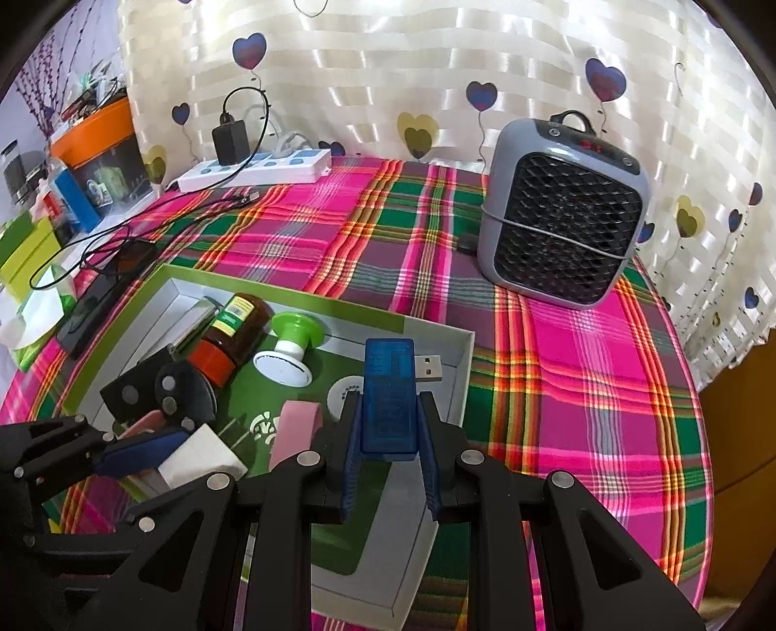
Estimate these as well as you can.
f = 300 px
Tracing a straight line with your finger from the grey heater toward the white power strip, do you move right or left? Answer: left
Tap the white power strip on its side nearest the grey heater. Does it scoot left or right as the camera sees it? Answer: left
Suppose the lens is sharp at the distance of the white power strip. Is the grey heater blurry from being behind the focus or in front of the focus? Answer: in front of the focus
